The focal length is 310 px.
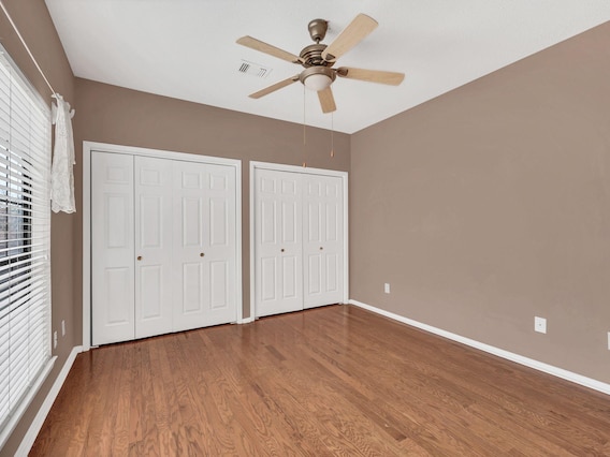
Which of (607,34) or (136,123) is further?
(136,123)

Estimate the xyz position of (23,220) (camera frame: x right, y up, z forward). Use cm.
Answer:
(-161, 5, 180)

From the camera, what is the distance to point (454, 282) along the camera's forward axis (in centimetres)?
326

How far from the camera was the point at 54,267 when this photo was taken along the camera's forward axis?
2.26 m

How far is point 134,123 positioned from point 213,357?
2.48m

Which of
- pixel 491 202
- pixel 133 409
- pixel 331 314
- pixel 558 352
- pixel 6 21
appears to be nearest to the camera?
pixel 6 21

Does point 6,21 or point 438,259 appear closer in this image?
point 6,21

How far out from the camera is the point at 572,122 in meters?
2.40

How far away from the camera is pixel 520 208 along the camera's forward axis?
2719 millimetres

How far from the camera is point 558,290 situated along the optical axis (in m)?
2.48

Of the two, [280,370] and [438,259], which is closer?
[280,370]

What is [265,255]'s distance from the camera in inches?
159

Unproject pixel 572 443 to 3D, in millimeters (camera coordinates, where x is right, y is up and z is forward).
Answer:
(1485, -1194, 1703)

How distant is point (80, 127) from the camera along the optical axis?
9.89 ft

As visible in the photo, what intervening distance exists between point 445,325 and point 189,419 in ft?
8.66

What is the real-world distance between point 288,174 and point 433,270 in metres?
2.19

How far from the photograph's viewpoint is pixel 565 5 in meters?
2.03

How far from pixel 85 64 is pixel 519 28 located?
11.7 feet

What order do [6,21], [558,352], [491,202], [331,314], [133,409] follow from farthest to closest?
[331,314]
[491,202]
[558,352]
[133,409]
[6,21]

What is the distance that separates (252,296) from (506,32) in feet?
11.7

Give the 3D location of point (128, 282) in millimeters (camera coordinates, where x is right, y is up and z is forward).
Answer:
(-1814, -559, 3225)

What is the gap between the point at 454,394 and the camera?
2.21 meters

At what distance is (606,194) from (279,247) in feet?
10.5
